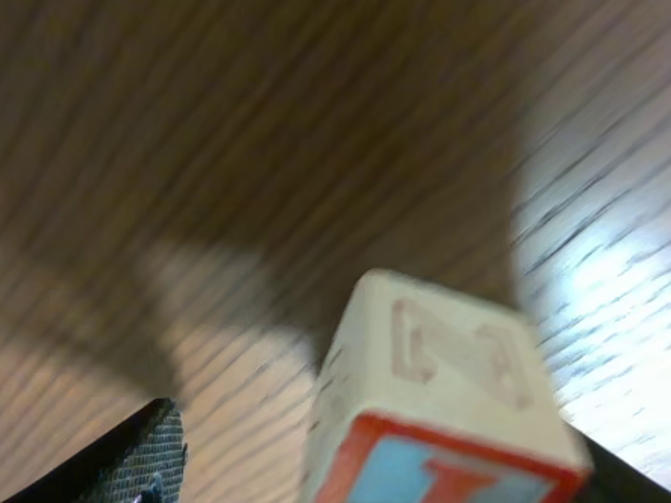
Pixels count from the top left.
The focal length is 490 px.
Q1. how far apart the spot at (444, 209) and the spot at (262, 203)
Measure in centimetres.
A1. around 2.8 centimetres

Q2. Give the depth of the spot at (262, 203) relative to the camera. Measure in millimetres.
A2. around 77 millimetres

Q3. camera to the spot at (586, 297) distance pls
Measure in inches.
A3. around 3.2 inches

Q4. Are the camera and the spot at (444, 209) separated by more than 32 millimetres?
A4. yes

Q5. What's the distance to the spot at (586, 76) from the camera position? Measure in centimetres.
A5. around 6.4 centimetres

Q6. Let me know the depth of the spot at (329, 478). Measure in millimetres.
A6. around 63 millimetres

